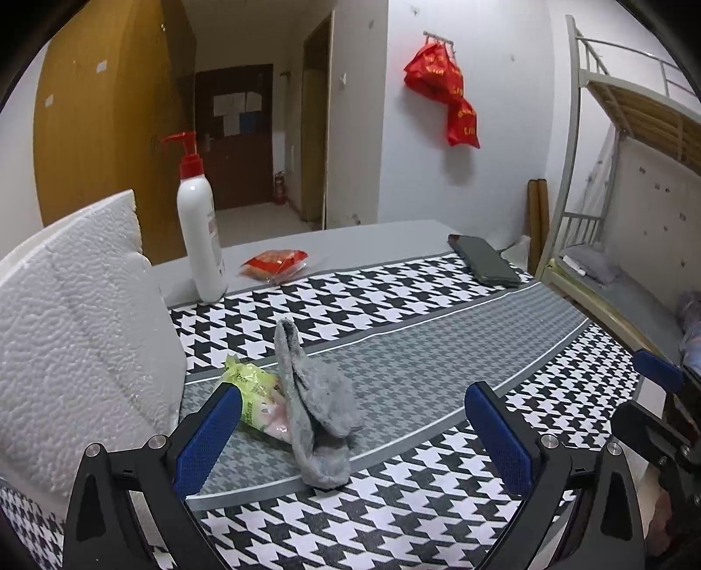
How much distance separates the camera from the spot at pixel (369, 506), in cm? ~13.1cm
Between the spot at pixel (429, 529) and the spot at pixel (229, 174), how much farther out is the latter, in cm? ~292.7cm
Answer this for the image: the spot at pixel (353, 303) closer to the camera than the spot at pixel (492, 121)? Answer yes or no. Yes
